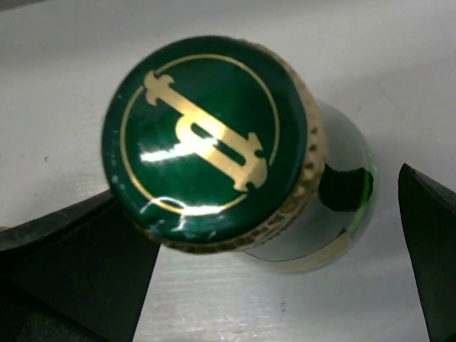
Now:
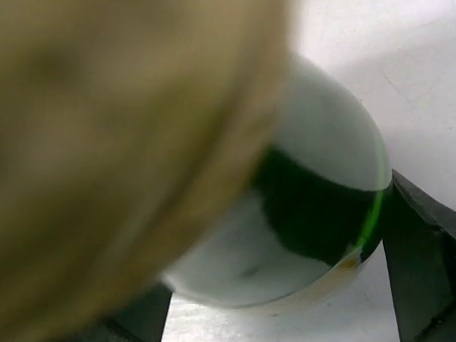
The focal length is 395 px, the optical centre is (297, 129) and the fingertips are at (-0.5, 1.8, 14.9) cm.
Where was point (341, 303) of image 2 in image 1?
[335, 273]
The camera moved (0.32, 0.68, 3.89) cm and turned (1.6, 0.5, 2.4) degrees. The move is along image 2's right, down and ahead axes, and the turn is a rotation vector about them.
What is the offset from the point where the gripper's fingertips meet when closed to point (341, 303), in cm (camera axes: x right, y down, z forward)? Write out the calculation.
In image 1: (335, 273)
Lens distortion: small
Corrected for the turn = (335, 273) rotated by (-1.6, -0.5, -2.4) degrees = (338, 284)
Shift in y = 284 − 303 = -19 px
Pixels from centre = 284 − 129 = 155 px
Depth = (focal length × move down − pixels from centre × move ahead) / shift = (395 × 0.68 − 155 × 3.89) / (-19) = (268.6 − 602.95) / (-19) = -334.35 / (-19) = 17.6 cm
Right of the camera = (x − centre x) × depth / focal length = (341 − 297) × 17.6 / 395 = 2.0 cm
Down from the camera = (y − centre y) × depth / focal length = (303 − 129) × 17.6 / 395 = 7.8 cm
From the fingertips = (right, down, depth) − fingertips = (2.0, 7.8, 17.6) − (-0.5, 1.8, 14.9) = (2.5, 6.0, 2.7) cm
Between the fingers? no
